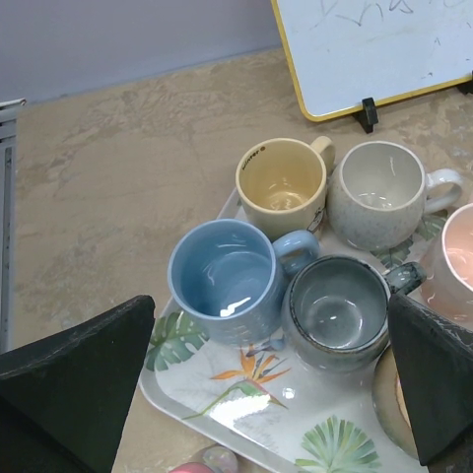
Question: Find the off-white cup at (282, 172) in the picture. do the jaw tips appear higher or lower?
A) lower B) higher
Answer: A

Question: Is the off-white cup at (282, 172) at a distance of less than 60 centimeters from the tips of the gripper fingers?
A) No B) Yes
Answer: B

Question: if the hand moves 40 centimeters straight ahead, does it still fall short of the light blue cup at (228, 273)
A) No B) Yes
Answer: A

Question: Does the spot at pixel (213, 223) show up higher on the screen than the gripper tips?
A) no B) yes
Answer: B

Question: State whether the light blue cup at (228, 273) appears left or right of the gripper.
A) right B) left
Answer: B

